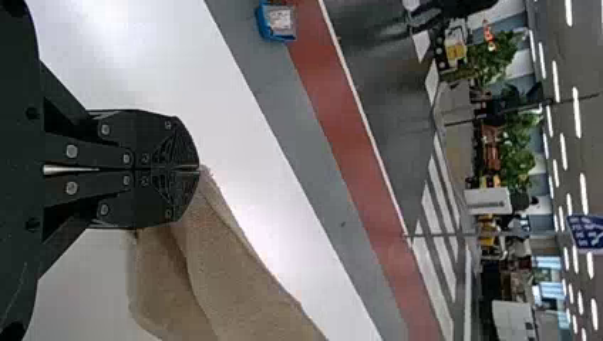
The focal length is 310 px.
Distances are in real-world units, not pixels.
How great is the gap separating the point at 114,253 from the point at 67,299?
0.062m

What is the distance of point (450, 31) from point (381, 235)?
7.118 meters

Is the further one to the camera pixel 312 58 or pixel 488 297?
pixel 488 297

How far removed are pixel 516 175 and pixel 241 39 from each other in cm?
987.2

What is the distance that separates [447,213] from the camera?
5732mm

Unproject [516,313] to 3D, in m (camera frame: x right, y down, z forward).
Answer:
(4.740, 3.179, 6.709)

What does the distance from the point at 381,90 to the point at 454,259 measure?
3.743m

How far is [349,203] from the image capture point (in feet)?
8.567

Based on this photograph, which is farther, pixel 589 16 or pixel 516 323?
pixel 516 323

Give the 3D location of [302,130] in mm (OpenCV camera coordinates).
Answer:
(4, -279, 2191)

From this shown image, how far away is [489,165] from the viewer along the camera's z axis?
9338mm

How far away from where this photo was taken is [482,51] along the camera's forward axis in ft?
25.690

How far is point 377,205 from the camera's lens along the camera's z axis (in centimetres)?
312.1

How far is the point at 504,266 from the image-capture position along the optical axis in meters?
8.335

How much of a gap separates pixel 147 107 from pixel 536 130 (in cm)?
1291.1

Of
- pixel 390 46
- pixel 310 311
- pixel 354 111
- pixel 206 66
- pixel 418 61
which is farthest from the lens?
pixel 418 61

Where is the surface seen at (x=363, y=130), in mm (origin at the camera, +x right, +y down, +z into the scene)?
(626, -399, 3131)

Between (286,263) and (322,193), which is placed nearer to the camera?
(286,263)

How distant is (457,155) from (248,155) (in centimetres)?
819.8

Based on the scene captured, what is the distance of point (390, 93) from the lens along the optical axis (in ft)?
13.514

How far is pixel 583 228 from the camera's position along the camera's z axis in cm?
265.2

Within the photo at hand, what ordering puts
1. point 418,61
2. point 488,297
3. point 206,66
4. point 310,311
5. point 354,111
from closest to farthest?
1. point 206,66
2. point 310,311
3. point 354,111
4. point 418,61
5. point 488,297

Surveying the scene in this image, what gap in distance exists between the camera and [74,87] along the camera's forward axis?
14.24 inches
